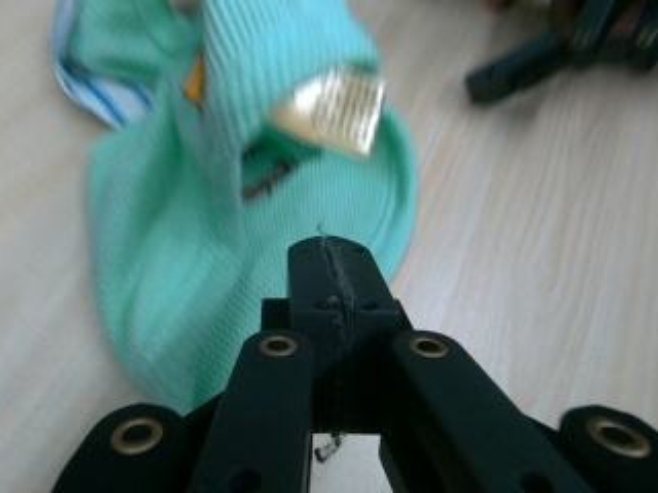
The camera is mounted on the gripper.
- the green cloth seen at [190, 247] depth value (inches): 6.0
